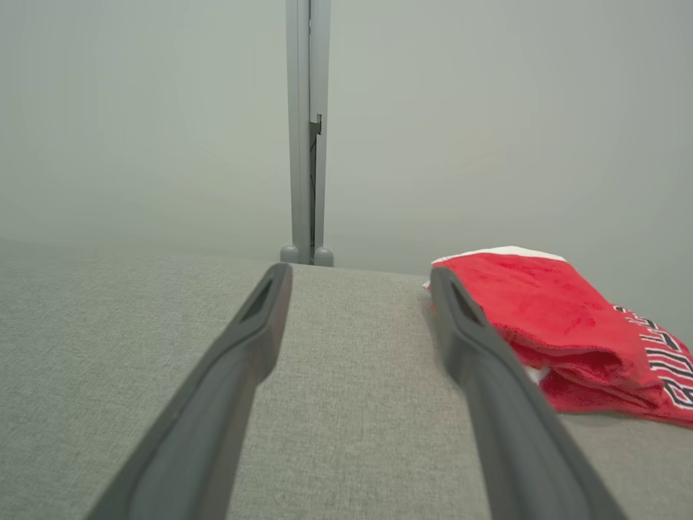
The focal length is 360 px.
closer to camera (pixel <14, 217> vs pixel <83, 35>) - pixel <83, 35>
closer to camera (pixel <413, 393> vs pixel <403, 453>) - pixel <403, 453>
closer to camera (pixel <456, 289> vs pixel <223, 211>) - pixel <456, 289>
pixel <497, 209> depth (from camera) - 65.6 centimetres
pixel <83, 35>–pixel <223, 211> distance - 37.5 centimetres
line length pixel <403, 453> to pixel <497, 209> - 54.8 centimetres
